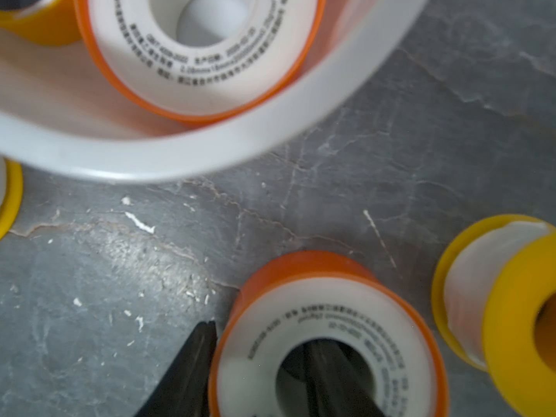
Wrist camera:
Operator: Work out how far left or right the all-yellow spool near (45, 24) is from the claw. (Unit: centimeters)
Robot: left: 7.3
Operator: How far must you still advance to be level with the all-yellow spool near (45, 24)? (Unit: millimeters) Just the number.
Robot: 39
